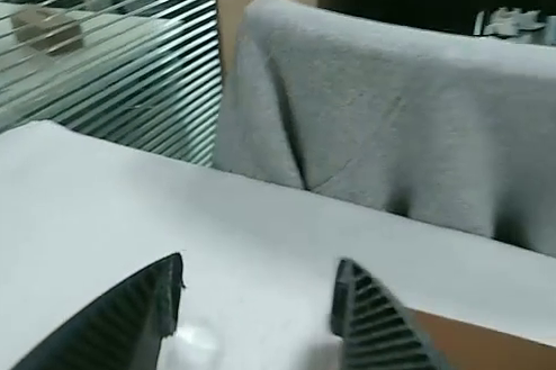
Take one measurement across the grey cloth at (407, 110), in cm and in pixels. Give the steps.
True size ≈ 17.7 cm
Opposite edges: (389, 211), (422, 31)
Size in the image = sqrt((422 - 389)^2 + (211 - 31)^2) = 183 px
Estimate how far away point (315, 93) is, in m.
0.488
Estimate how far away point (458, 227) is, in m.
0.480
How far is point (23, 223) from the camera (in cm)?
56.0
